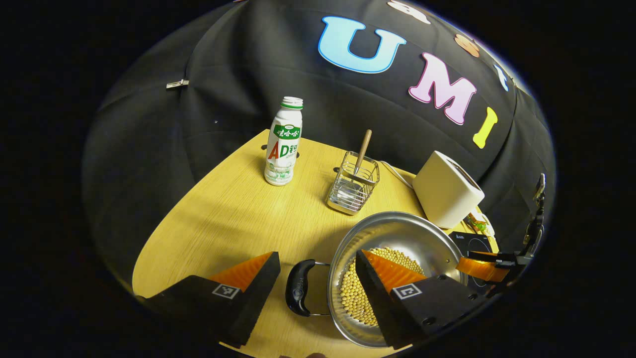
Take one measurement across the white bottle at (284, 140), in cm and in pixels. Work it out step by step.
True span ≈ 5.5 cm
Endpoints: (268, 138), (298, 143)
Apparent span = √((298 − 268)² + (143 − 138)²) = 30 px
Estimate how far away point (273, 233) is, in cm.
24.0
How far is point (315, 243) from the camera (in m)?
0.249
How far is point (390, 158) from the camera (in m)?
0.697
